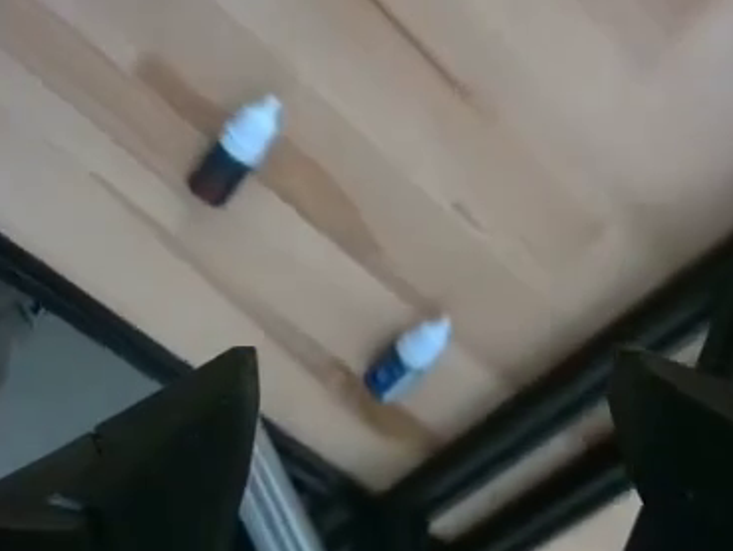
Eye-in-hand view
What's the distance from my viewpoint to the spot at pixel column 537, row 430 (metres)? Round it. 0.30 metres
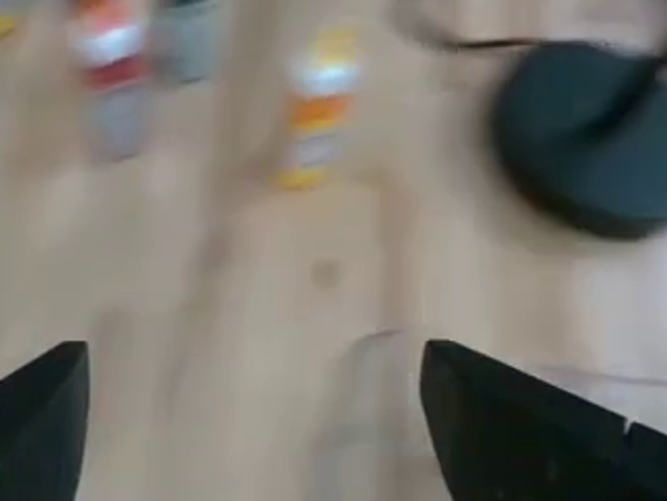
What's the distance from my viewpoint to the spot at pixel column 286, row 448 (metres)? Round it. 0.34 metres
